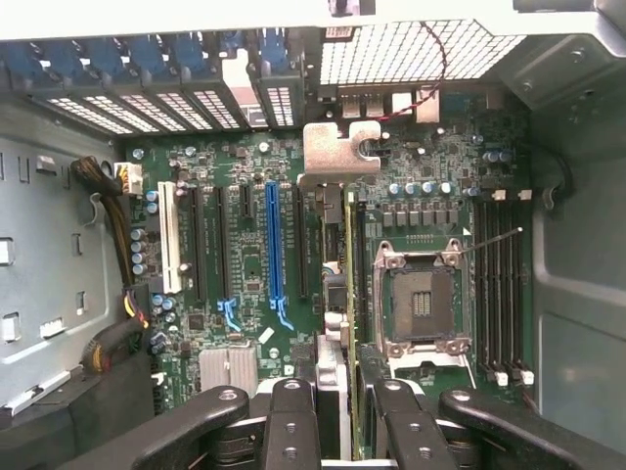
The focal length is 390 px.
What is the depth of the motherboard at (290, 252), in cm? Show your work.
Real size ~ 31.6 cm
Edges: (133, 257), (529, 246)
Size in the image = sqrt((529 - 133)**2 + (257 - 246)**2) = 396 px
Distance = focal length * real size / size in the image = 390 * 31.6 / 396 = 31.1 cm
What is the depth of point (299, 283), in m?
0.301
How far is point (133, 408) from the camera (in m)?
0.259
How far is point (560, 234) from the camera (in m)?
0.280
